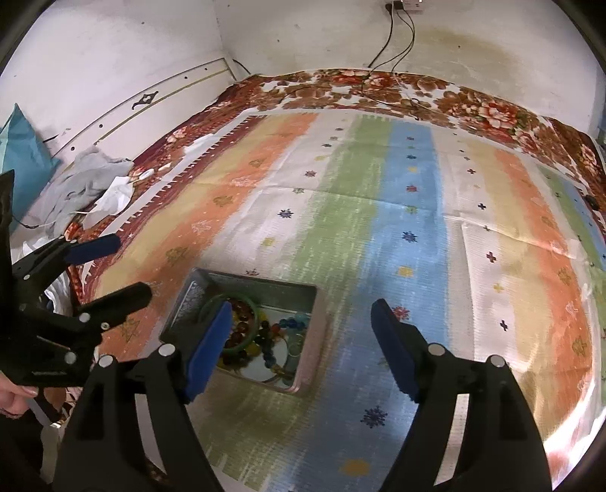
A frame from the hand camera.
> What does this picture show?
Black gripper jaws are held over a colourful cloth-covered surface, near an open container of beads and bangles.
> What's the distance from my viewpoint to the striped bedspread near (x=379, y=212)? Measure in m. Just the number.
0.347
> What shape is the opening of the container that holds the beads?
Rectangular with rounded corners
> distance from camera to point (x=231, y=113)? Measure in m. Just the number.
0.784
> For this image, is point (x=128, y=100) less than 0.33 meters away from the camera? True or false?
False.
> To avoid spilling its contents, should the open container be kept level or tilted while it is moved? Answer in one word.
Level
